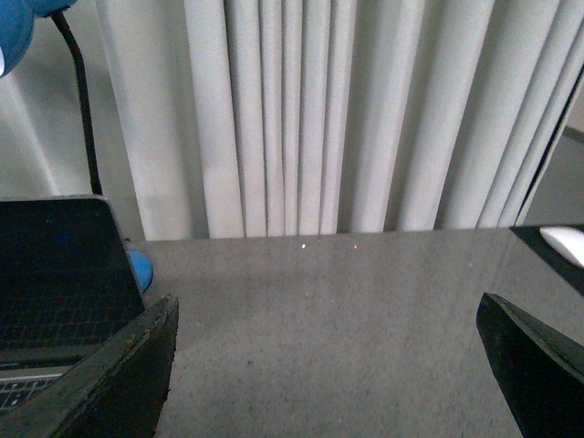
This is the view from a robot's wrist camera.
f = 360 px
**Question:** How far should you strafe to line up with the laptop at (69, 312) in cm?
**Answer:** left by 21.8

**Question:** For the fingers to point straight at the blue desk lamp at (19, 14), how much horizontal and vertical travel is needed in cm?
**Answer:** left by 23.8; up by 7.0

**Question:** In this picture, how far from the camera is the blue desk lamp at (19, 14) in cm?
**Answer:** 30.3

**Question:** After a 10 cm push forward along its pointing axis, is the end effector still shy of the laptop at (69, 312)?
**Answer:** yes

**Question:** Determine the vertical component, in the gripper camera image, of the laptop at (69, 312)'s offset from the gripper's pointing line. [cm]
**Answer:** down by 17.2

